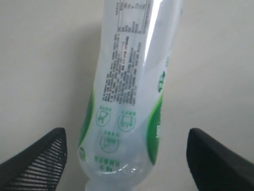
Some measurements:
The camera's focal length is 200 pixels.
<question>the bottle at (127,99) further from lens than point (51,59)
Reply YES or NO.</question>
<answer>NO.</answer>
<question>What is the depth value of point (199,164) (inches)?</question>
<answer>Somewhere near 4.1 inches.</answer>
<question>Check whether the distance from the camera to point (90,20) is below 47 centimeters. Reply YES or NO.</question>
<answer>YES.</answer>
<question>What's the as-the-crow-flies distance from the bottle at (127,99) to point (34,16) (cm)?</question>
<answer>Roughly 17.3 centimeters in a straight line.</answer>
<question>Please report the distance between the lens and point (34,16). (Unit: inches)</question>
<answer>Estimated at 9.1 inches.</answer>
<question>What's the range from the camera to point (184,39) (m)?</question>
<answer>Looks like 0.181 meters.</answer>
